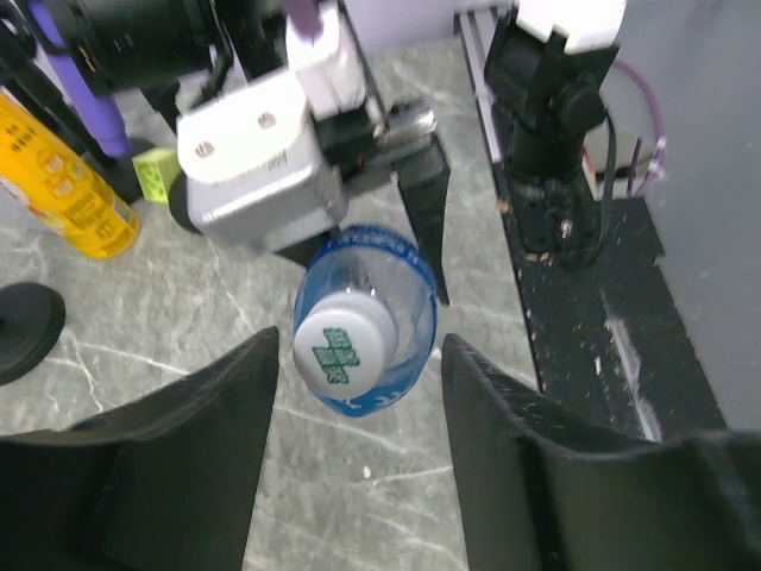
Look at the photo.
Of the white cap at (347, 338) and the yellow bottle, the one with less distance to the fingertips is the white cap.
